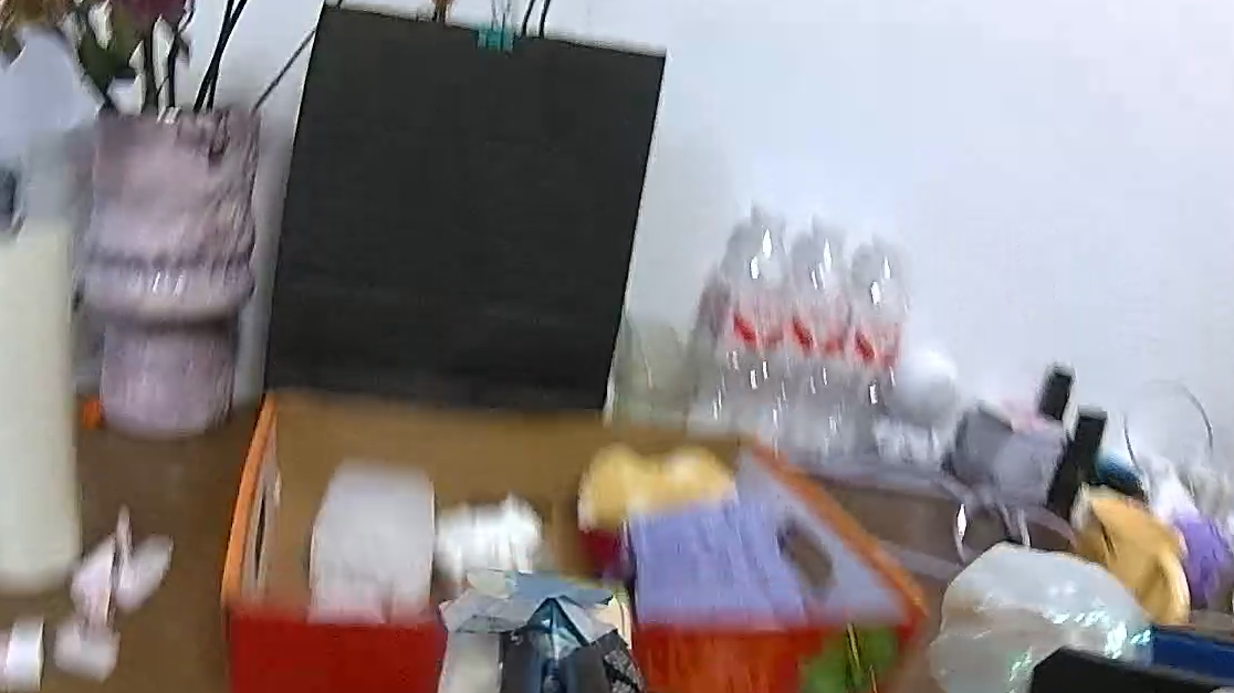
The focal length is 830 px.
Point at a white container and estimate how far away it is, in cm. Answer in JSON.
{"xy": [372, 539], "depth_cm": 42.7}
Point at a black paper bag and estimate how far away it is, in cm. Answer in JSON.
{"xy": [464, 220], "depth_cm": 56.3}
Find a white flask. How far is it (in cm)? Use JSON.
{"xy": [18, 407], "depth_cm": 34.1}
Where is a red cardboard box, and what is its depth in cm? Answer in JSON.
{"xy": [338, 667], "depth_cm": 31.5}
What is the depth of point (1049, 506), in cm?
80.0
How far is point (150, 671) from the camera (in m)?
0.346
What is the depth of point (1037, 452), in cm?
78.5
